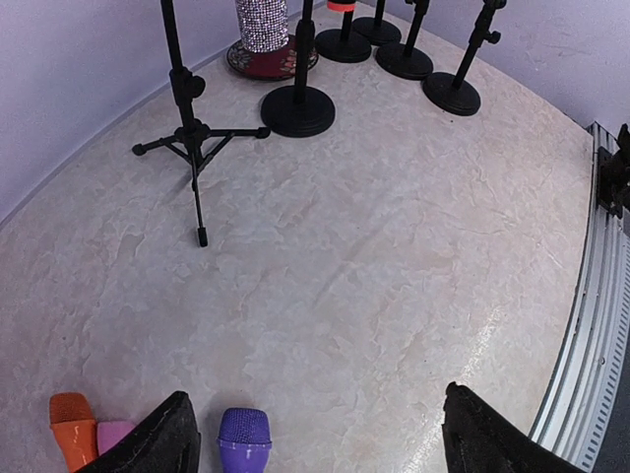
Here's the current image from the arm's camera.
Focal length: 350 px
How far across, left or right, is the tripod located at (192, 133) from the jaws?
(1) 13.7 cm to the left
(2) 13.7 cm to the right
Answer: (1) 13.7 cm to the left
Quick check: fingertips to the tripod located at (192, 133), along the approach axis, how far?
(1) 31.1 cm
(2) 13.5 cm
(3) 8.9 cm
(4) 20.5 cm
Answer: (1) 31.1 cm
Gripper-frame vertical error to the tripod located at (192, 133)?
(1) 3.3 cm down
(2) 3.3 cm up
Answer: (2) 3.3 cm up
